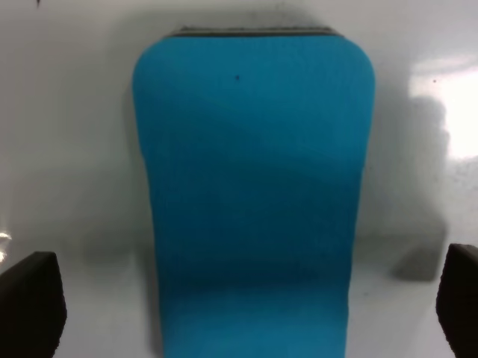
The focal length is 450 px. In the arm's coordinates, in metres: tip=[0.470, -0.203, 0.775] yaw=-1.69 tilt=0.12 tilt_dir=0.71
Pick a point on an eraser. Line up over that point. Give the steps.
Eraser: pixel (250, 187)
Going straight down, the gripper lands at: (252, 254)
Gap right in the image ≈ -0.001 m
Gap up in the image ≈ 0.028 m
Image right, in the arm's axes = (cos(yaw), sin(yaw)) = (cos(-1.69), sin(-1.69)) = (-0.119, -0.993)
Image up, in the arm's axes = (-sin(yaw), cos(yaw)) = (0.993, -0.119)
Move = gap right × image right + gap up × image up = -0.001 × (-0.119, -0.993) + 0.028 × (0.993, -0.119) = (0.028, -0.002) m
Goal = tip + move = (0.470, -0.203) + (0.028, -0.002) = (0.498, -0.205) m
Length of the move = √(0.028² + (-0.002)²) = 0.028 m
Lined up to begin with (within 0.02 m)? 0.028 ≥ 0.02, so no
